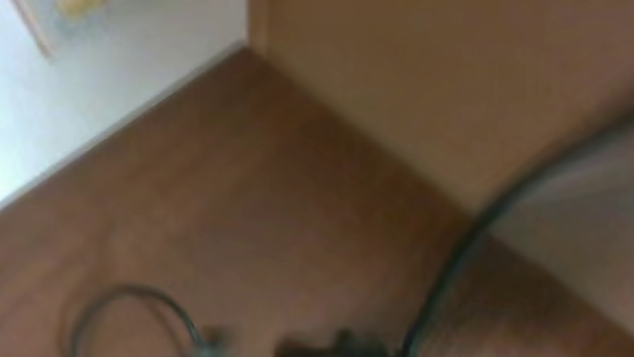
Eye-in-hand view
nearest pick (pixel 300,68, pixel 212,235) - pixel 212,235
depth of pixel 563,93 - 342 mm
est. distance pixel 212,235 to pixel 492,68 - 301 mm
camera range to pixel 609,235 - 395 mm
depth reading for pixel 492,68 - 365 mm
